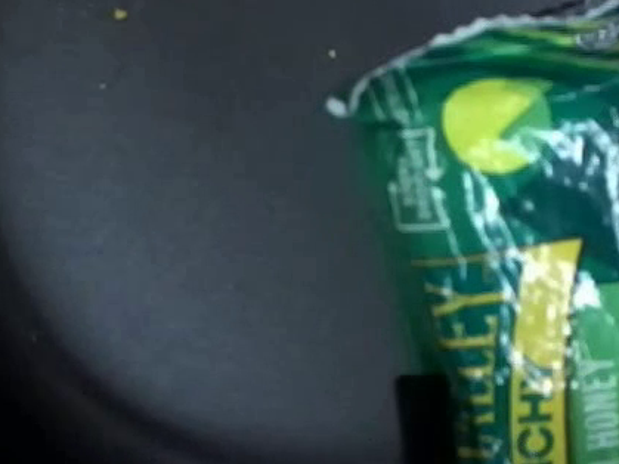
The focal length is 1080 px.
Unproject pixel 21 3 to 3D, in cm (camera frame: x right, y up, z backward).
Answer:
(-6.2, 4.9, -24.2)

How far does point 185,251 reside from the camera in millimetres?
266

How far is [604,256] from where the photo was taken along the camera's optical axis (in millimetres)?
142

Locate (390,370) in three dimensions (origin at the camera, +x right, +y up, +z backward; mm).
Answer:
(22, -37, -287)

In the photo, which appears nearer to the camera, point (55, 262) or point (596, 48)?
point (596, 48)

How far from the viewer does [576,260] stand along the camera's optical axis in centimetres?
14.2

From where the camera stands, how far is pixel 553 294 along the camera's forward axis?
14.3 cm

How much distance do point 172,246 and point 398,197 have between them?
0.129 m

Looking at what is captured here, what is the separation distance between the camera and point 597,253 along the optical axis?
14.2cm

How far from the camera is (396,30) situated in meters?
0.256

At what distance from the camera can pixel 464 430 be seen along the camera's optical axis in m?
0.149

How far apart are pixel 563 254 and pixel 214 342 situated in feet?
0.486

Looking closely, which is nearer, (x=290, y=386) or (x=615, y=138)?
(x=615, y=138)

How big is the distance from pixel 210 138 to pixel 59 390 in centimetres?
7.3

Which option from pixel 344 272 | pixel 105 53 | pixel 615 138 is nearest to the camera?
pixel 615 138

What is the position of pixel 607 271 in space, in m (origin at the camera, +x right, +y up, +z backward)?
(0.040, -0.005, -0.142)

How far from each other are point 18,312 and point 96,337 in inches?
0.79

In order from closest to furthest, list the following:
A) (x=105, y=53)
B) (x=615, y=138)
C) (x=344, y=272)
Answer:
1. (x=615, y=138)
2. (x=105, y=53)
3. (x=344, y=272)

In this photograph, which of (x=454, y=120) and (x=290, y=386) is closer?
(x=454, y=120)

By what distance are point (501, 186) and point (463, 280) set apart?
14 millimetres

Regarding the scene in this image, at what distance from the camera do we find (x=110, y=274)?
0.265 m

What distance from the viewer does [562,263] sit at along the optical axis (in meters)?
0.142

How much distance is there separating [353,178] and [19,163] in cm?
7.9
